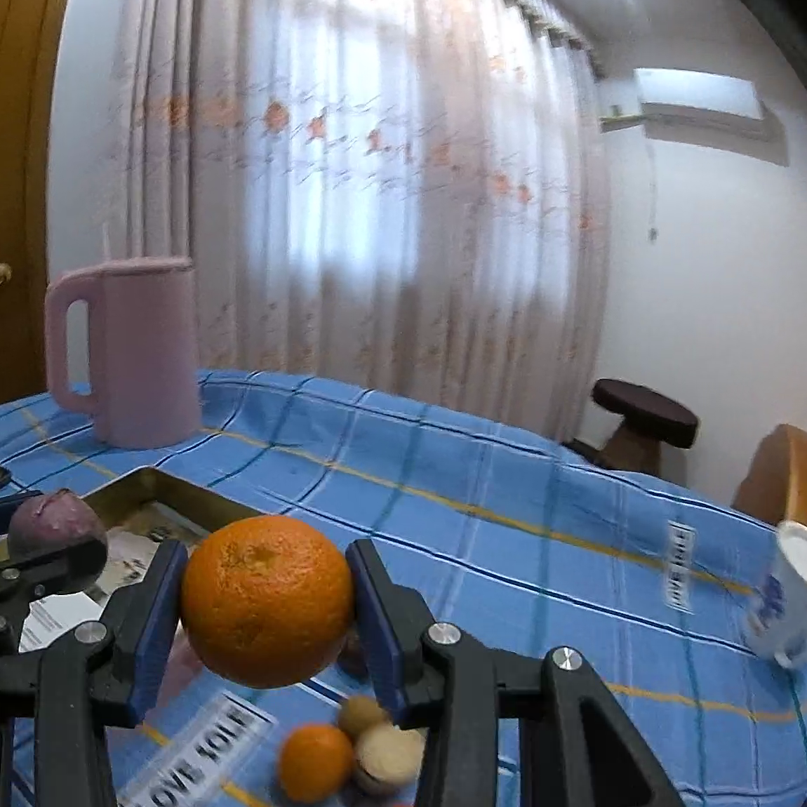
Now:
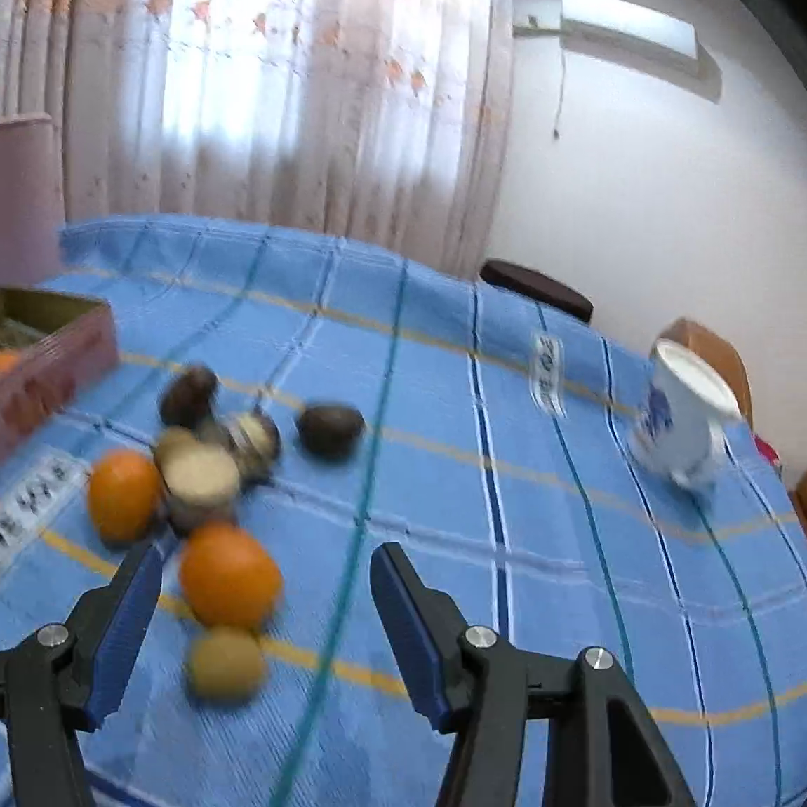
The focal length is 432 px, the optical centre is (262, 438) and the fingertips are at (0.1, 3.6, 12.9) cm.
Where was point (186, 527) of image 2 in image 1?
[373, 793]
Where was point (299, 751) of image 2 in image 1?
out of view
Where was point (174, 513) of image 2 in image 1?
[362, 783]
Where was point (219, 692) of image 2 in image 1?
out of view
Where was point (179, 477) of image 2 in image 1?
[373, 758]
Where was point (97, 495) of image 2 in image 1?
[289, 763]
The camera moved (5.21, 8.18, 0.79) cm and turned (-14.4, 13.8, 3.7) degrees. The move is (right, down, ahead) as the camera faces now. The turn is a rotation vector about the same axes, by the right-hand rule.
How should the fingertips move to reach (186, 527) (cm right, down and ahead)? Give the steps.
Match in image 1: (373, 793)
Lens distortion: too large to triangulate
Depth by eye ~ 18.2 cm
Right of the camera ~ -3.3 cm
Down from the camera ~ 3.9 cm
Offset = (right, down, depth) - fingertips = (-3.3, 3.9, 18.2) - (0.1, 3.6, 12.9) = (-3.4, 0.3, 5.3) cm
Between the fingers? no
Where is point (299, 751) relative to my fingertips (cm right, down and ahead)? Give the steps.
Match in image 1: out of view, so can't triangulate
Depth by eye ~ 11.7 cm
Right of the camera ~ 1.2 cm
Down from the camera ~ 10.5 cm
Offset = (right, down, depth) - fingertips = (1.2, 10.5, 11.7) - (0.1, 3.6, 12.9) = (1.1, 6.9, -1.2) cm
Between the fingers? no
